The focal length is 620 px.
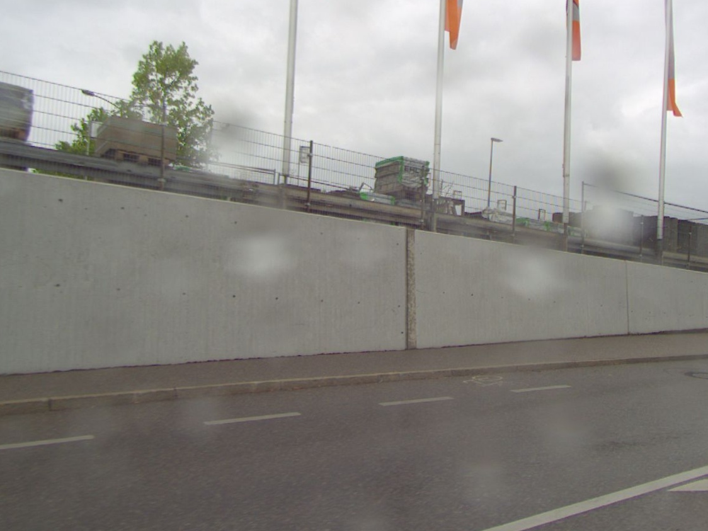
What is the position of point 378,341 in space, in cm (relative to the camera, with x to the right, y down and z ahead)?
(44, 127, 1083)

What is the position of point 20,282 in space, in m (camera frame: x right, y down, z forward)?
(-4.19, 0.21, 7.78)

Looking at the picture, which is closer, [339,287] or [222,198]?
[222,198]

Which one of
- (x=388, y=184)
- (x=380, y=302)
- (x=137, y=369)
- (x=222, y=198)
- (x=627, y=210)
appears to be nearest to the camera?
(x=137, y=369)

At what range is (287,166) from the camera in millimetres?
10163

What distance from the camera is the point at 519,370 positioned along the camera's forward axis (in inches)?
355

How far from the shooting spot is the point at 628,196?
16.5 metres

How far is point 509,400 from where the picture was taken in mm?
12948

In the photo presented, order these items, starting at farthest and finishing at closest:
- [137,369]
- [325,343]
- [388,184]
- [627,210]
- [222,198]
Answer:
1. [627,210]
2. [388,184]
3. [325,343]
4. [222,198]
5. [137,369]

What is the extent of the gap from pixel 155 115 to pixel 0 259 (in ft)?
9.55

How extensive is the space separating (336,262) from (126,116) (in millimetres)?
3968

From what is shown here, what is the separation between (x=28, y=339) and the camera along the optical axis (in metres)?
7.79

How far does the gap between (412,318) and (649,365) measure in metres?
3.98

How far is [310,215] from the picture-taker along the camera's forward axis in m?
10.3

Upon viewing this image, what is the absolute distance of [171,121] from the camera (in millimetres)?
9887

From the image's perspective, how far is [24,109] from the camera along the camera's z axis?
8711mm

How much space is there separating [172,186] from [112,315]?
2385mm

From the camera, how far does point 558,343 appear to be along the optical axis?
37.9 ft

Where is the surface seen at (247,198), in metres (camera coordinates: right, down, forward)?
(-1.65, -1.00, 9.68)

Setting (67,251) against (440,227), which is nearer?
(67,251)

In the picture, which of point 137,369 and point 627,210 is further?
point 627,210

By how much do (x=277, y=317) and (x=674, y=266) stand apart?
1185cm

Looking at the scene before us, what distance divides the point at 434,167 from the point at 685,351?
19.2ft
